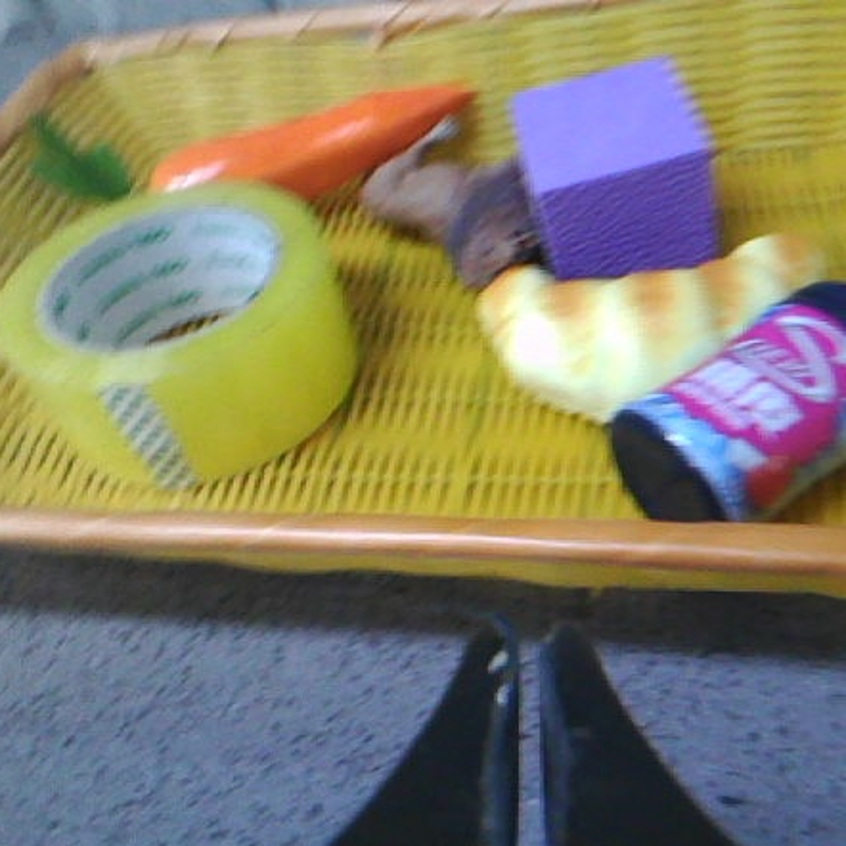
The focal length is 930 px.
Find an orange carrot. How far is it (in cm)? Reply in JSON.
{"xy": [309, 140], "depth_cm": 38.9}
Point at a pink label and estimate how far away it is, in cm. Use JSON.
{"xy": [768, 402], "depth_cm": 24.0}
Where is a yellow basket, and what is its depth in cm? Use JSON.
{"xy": [473, 546], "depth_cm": 20.2}
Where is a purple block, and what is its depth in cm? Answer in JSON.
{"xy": [615, 171], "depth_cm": 30.6}
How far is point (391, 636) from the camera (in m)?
0.277
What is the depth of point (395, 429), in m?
0.324
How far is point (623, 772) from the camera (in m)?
0.081
